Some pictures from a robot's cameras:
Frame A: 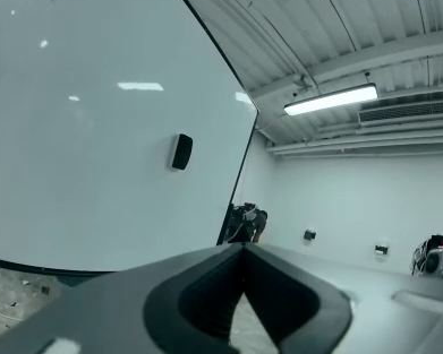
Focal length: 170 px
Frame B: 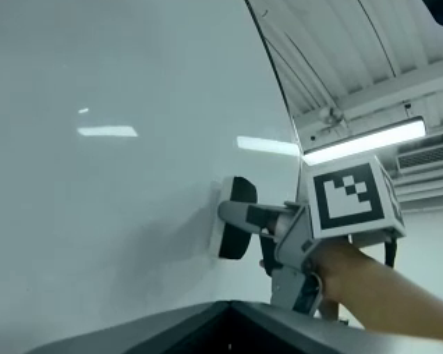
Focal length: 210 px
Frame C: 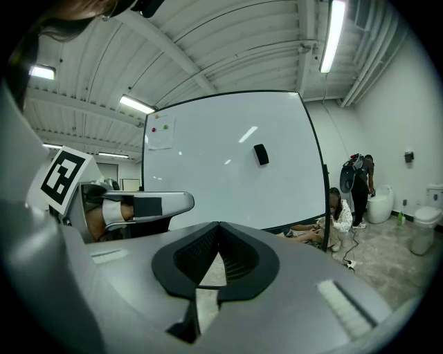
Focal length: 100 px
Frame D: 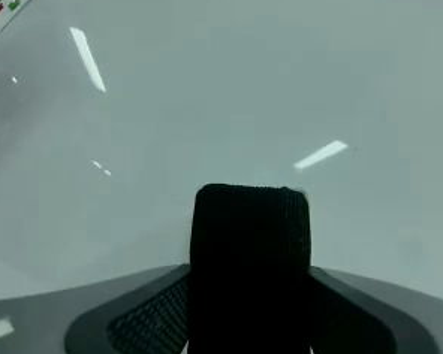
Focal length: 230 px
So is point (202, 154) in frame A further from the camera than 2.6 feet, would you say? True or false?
false
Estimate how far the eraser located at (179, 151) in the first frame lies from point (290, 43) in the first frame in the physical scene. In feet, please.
5.2 feet
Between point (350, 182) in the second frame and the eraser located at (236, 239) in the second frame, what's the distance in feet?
0.5 feet
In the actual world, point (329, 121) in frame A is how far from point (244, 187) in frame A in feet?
5.3 feet
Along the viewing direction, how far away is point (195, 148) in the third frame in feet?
1.8 feet
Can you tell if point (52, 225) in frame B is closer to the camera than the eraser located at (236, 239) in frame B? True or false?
true
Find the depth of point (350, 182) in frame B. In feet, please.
0.5 feet
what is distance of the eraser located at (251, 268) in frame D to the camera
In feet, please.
0.3 feet
